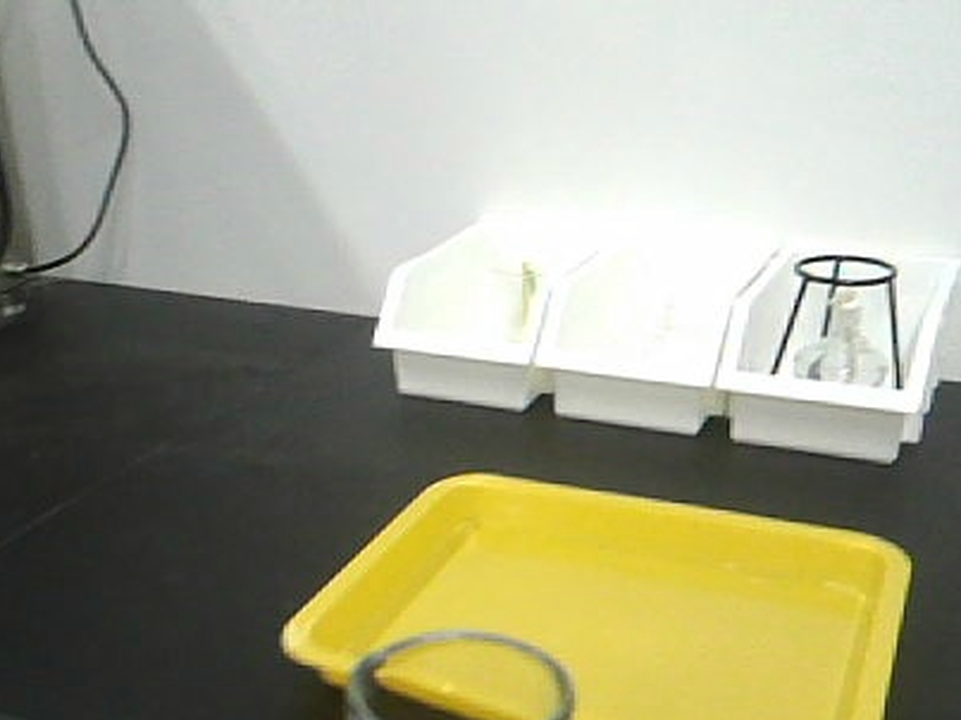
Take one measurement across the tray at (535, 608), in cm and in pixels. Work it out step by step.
Physical size ≈ 33.6 cm
Edge pixels: (343, 571), (888, 678)
Apparent size = sqrt((888 - 343)^2 + (678 - 571)^2) = 555 px
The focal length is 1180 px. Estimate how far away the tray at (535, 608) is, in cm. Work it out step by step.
Depth = focal length * physical size / apparent size = 1180 * 33.6 / 555 = 71.4 cm
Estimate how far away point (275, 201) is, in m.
1.359
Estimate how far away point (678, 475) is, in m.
0.955
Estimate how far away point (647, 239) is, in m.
1.186
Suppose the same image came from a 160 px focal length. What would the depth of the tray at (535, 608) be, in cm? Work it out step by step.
Depth = focal length * physical size / apparent size = 160 * 33.6 / 555 = 9.7 cm
